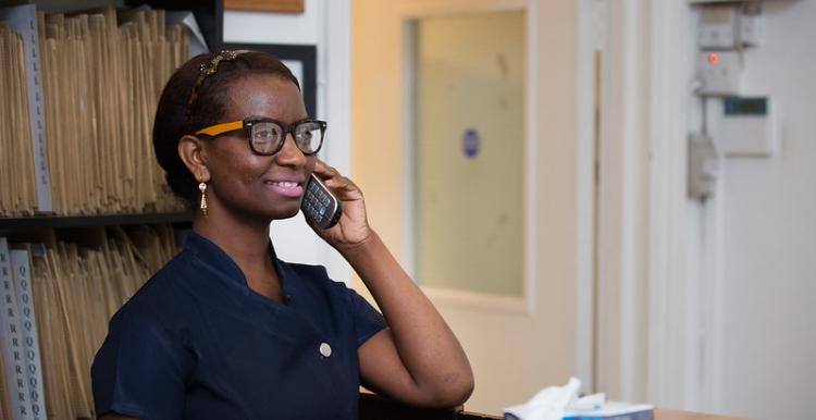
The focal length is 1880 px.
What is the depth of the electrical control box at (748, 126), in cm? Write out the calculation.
Endpoints: (709, 122), (779, 122)
Actual size ≈ 16.9 cm
Size in pixels = 779 − 709 = 70 px
Depth = focal length × actual size / size in pixels = 1880 × 16.9 / 70 = 453.9 cm
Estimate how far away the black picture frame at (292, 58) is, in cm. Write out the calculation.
Endpoints: (224, 42), (316, 116)
Actual size ≈ 24.3 cm
Size in pixels = √((316 − 224)² + (116 − 42)²) = 118 px
Depth = focal length × actual size / size in pixels = 1880 × 24.3 / 118 = 387.2 cm
